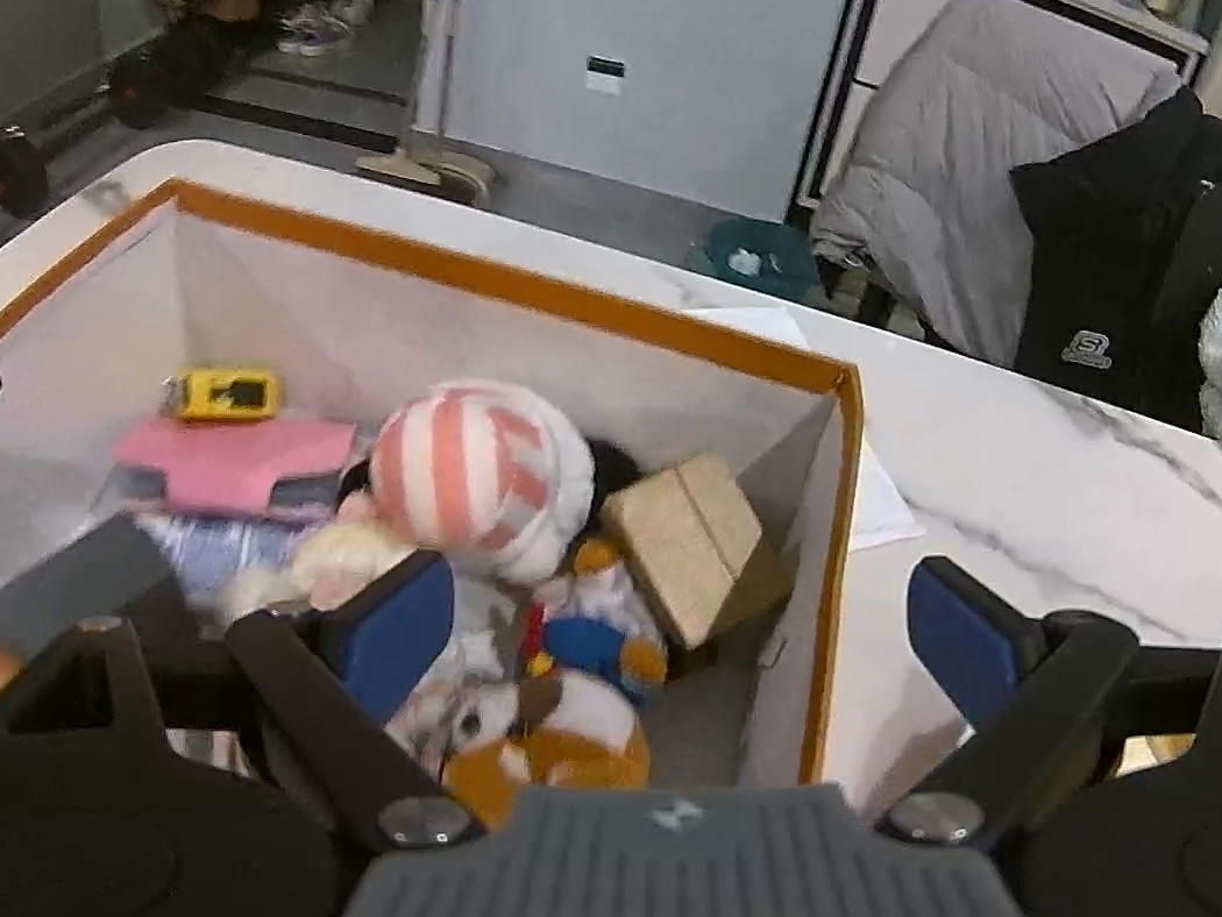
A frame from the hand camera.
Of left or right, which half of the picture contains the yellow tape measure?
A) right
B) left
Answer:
B)
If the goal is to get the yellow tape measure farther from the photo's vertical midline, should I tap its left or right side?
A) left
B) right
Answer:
B)
